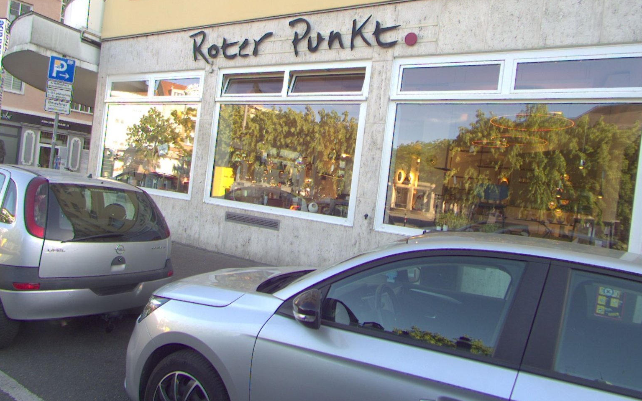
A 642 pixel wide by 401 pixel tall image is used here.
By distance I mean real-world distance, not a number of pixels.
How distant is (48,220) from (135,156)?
24.1 feet

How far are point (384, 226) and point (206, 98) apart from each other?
4.45 meters

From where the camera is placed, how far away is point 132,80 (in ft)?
30.8

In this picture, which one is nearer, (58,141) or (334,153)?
(334,153)

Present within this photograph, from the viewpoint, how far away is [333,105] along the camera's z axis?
699cm

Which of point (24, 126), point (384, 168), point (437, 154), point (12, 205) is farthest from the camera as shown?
point (24, 126)

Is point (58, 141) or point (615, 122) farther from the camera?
point (58, 141)

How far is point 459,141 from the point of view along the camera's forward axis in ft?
48.5

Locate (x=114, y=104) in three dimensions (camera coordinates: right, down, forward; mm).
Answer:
(-4942, -2212, 9632)

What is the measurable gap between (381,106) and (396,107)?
0.25 meters

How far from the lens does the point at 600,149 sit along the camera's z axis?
38.2 feet

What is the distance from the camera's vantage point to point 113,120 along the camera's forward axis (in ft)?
32.8

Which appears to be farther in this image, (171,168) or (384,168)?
(171,168)

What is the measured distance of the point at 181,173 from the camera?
8.59m

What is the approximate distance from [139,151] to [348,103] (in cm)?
588

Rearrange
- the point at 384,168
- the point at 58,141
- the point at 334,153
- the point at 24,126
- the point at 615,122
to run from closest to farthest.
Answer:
1. the point at 384,168
2. the point at 615,122
3. the point at 334,153
4. the point at 24,126
5. the point at 58,141

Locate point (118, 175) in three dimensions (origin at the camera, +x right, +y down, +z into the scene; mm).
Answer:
(-4977, -590, 9908)

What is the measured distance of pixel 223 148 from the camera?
8.44 metres

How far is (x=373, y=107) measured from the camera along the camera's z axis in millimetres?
6548

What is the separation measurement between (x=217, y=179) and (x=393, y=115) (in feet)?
12.7

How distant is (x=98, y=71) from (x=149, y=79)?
6.42 feet

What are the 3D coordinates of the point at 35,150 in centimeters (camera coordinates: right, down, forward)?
(-1683, -285, 2354)

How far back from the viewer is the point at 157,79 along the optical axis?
8986mm
